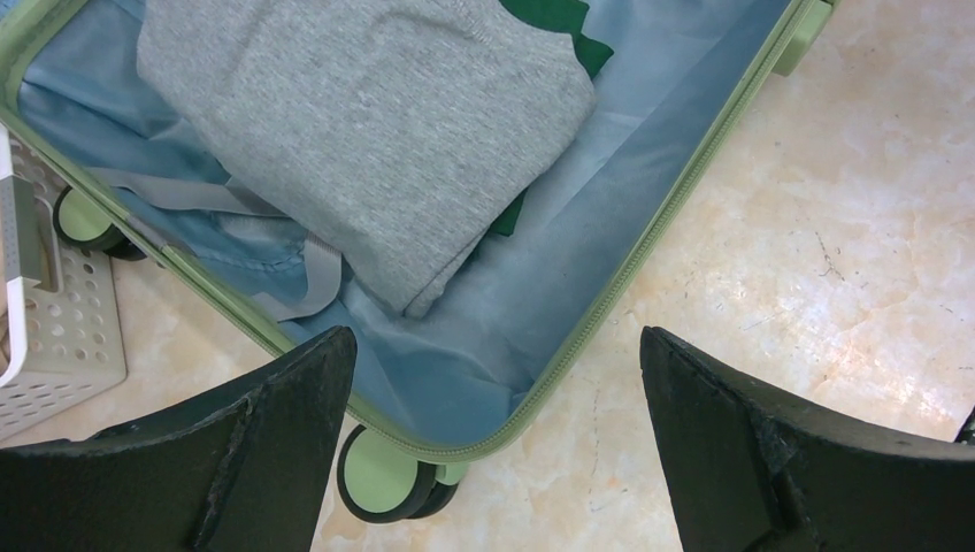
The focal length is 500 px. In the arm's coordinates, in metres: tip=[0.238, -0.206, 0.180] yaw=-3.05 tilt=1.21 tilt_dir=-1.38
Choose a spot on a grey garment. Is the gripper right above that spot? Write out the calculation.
Grey garment: pixel (394, 108)
Where the gripper would land: (563, 393)
Gap right in the image ≈ -0.070 m
Gap up in the image ≈ 0.138 m
Image right, in the arm's axes = (cos(yaw), sin(yaw)) = (cos(-3.05), sin(-3.05)) = (-0.996, -0.091)
Image up, in the arm's axes = (-sin(yaw), cos(yaw)) = (0.091, -0.996)
Move = gap right × image right + gap up × image up = -0.070 × (-0.996, -0.091) + 0.138 × (0.091, -0.996) = (0.082, -0.131) m
Goal = tip + move = (0.238, -0.206) + (0.082, -0.131) = (0.320, -0.337) m
Distance to move = √(0.082² + (-0.131)²) = 0.155 m
Lined up (within 0.02 m)? 0.155 ≥ 0.02, so no
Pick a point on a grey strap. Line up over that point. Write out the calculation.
Grey strap: pixel (170, 194)
Where the gripper would land: (563, 393)
Gap right in the image ≈ -0.234 m
Gap up in the image ≈ 0.120 m
Image right, in the arm's axes = (cos(yaw), sin(yaw)) = (cos(-3.05), sin(-3.05)) = (-0.996, -0.091)
Image up, in the arm's axes = (-sin(yaw), cos(yaw)) = (0.091, -0.996)
Move = gap right × image right + gap up × image up = -0.234 × (-0.996, -0.091) + 0.120 × (0.091, -0.996) = (0.244, -0.098) m
Goal = tip + move = (0.238, -0.206) + (0.244, -0.098) = (0.482, -0.304) m
Distance to move = √(0.244² + (-0.098)²) = 0.263 m
Lined up before moving (within 0.02 m)? 0.263 ≥ 0.02, so no
